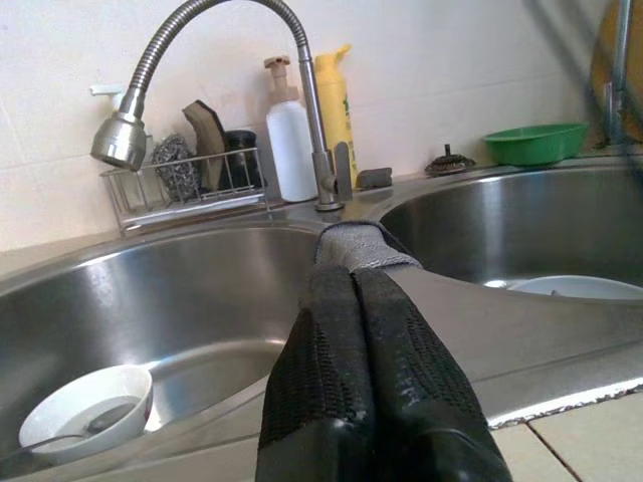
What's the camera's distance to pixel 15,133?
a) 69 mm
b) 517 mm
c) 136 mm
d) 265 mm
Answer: b)
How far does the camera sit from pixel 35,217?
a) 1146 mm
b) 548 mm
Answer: b)
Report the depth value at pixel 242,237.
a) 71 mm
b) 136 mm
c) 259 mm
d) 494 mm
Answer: d)
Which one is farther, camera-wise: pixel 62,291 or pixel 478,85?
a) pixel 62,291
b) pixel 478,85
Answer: b)
